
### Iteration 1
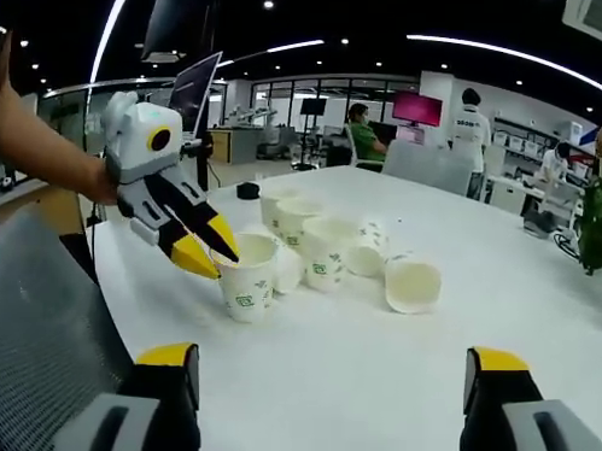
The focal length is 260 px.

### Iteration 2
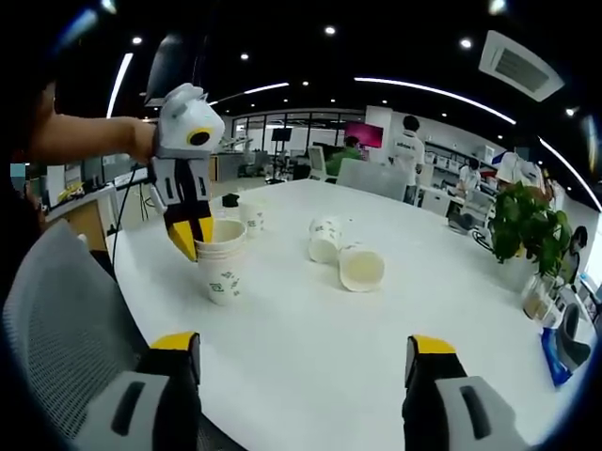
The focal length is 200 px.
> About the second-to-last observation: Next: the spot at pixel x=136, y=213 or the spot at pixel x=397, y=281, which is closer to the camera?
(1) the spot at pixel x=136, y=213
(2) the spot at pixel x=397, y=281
(1)

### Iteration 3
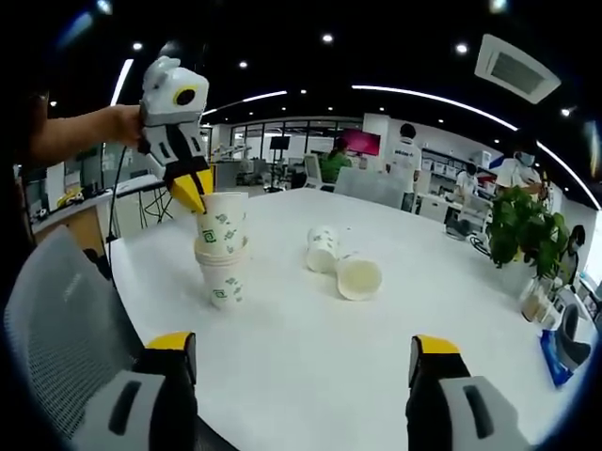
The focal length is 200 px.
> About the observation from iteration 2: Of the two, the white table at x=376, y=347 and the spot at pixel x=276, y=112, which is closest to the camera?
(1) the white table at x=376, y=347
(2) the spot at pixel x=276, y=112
(1)

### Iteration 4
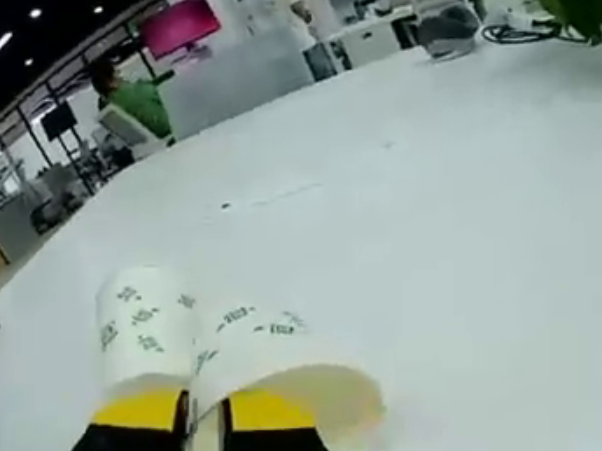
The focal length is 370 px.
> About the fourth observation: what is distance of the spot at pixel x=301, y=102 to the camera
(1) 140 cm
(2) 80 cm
(2)
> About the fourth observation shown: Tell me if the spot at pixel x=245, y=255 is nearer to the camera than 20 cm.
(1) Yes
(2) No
(2)
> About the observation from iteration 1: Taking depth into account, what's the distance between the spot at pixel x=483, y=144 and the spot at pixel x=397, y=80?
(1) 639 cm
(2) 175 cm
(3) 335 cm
(3)
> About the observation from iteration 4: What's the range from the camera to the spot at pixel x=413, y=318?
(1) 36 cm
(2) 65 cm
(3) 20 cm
(3)
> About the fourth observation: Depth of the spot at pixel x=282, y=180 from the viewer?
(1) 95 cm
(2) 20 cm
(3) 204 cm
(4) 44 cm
(4)
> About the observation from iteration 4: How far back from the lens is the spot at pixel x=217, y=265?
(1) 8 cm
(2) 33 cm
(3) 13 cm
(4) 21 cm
(2)
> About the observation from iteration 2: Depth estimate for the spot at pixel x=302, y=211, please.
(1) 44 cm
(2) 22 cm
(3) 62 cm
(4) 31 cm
(3)
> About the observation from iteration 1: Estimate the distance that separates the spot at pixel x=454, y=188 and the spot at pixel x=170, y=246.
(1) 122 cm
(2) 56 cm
(1)
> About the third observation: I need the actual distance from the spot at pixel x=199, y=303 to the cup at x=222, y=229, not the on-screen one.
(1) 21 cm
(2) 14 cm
(2)
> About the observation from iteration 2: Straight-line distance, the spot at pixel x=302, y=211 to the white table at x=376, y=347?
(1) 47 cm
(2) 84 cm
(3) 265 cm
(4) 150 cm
(1)
